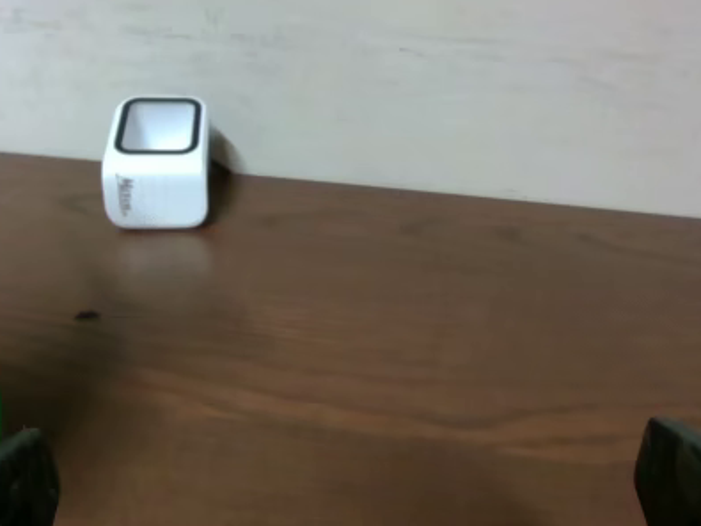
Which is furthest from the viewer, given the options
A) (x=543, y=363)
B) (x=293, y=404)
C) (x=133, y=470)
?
(x=543, y=363)

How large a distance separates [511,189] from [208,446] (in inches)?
16.06

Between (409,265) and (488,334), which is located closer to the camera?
(488,334)

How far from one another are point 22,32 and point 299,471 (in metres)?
0.522

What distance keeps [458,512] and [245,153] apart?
42.9 cm

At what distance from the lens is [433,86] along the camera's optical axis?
1.779 feet

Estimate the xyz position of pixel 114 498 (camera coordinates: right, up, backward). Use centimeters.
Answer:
(-11.3, -11.3, -27.1)

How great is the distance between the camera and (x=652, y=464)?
0.093 meters

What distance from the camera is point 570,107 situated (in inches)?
21.19

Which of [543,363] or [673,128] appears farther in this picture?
[673,128]

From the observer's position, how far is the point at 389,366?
0.365 meters

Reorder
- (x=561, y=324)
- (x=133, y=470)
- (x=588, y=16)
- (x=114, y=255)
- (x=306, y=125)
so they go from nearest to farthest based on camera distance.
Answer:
(x=133, y=470), (x=561, y=324), (x=114, y=255), (x=588, y=16), (x=306, y=125)

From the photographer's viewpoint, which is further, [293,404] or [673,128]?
[673,128]

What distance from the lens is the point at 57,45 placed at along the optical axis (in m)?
0.562

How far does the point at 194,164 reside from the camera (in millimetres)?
471

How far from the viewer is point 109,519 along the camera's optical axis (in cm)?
26.2

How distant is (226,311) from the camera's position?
0.403 metres

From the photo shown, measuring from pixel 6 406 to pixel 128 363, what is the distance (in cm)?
6.9

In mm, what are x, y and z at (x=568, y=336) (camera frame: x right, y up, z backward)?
(151, -51, -401)

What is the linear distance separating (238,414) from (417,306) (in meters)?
0.160

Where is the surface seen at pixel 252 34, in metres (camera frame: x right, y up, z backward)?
(-0.092, 0.213, -0.537)

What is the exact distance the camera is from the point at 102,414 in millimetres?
316

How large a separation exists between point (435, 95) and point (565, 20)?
126mm
